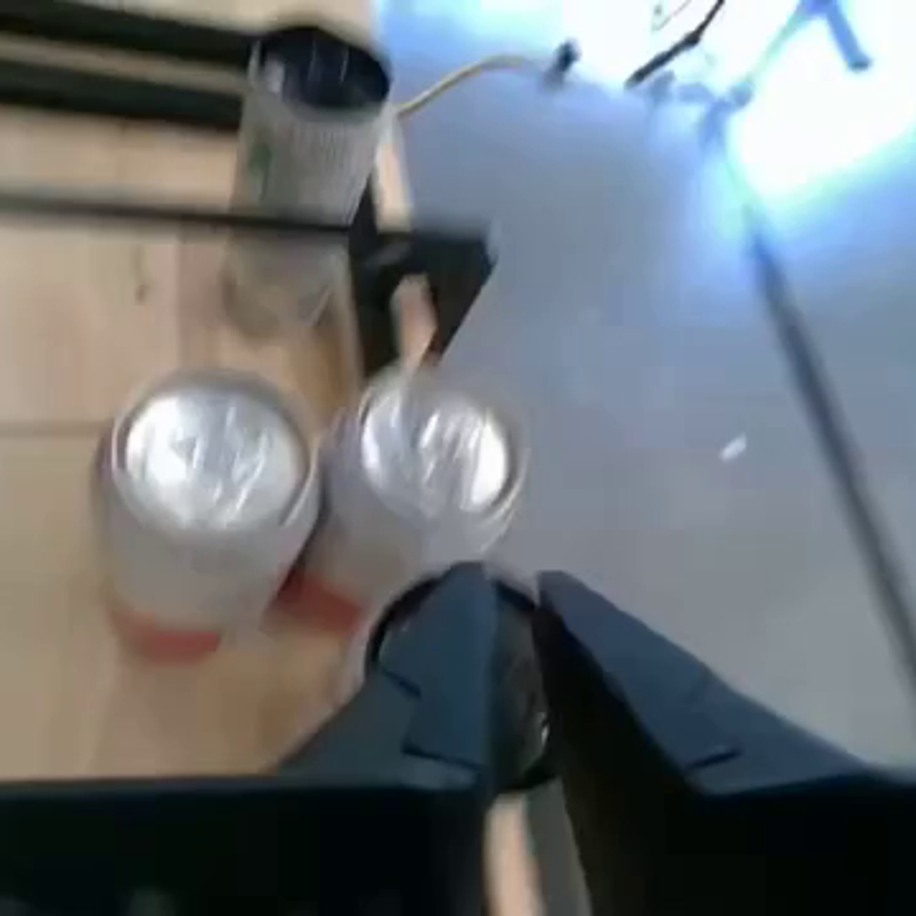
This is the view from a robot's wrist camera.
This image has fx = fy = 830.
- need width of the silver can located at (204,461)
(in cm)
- 5.9cm
